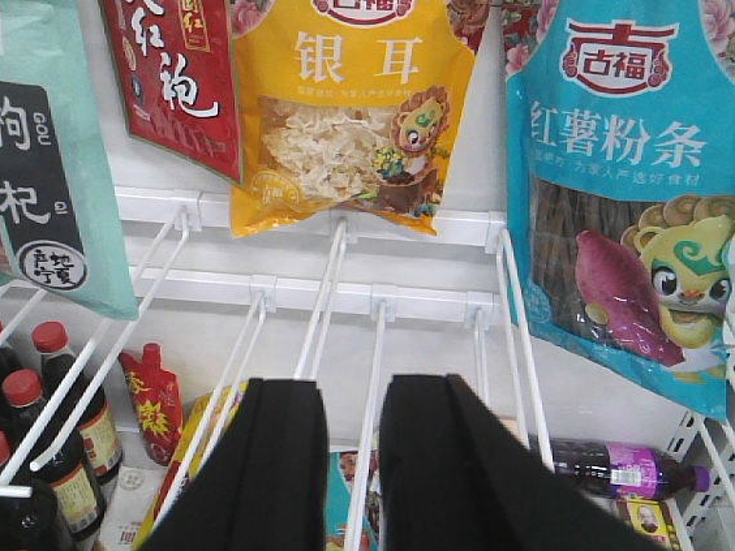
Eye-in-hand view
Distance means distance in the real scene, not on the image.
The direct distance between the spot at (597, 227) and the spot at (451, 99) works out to 5.6 in.
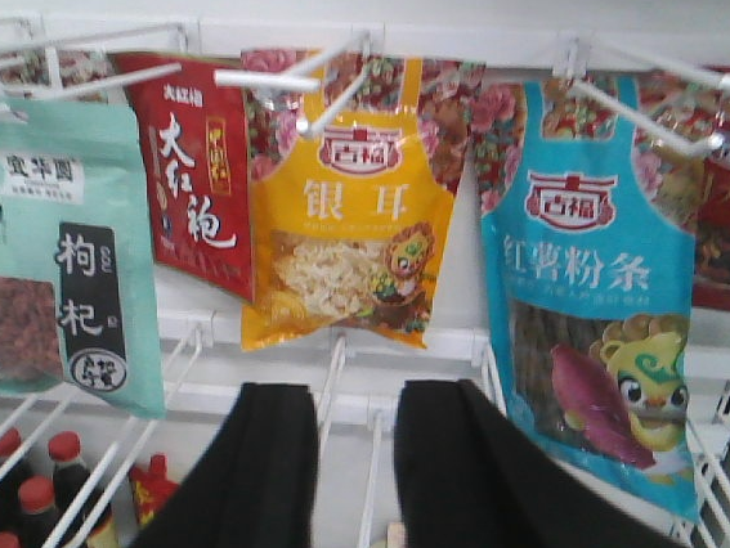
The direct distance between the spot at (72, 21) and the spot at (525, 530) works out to 22.1 in.
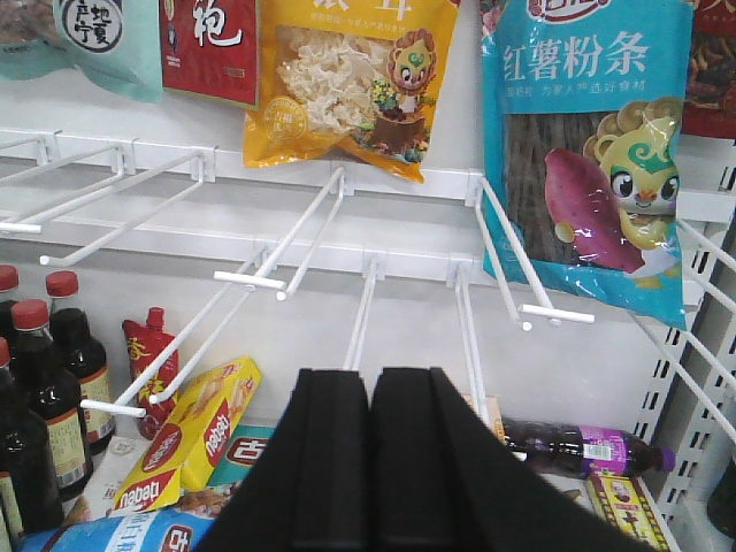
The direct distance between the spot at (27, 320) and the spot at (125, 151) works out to 7.5 in.
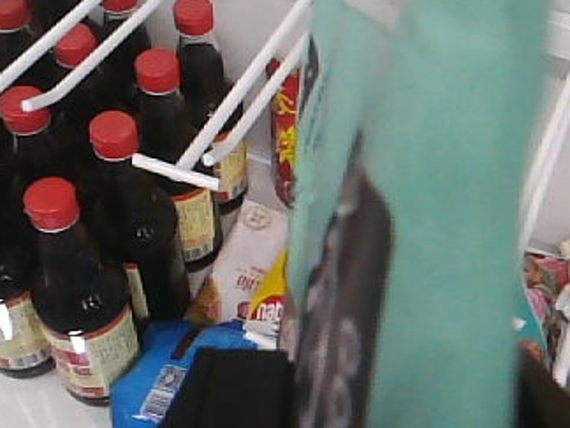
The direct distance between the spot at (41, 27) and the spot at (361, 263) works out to 27.0 in.
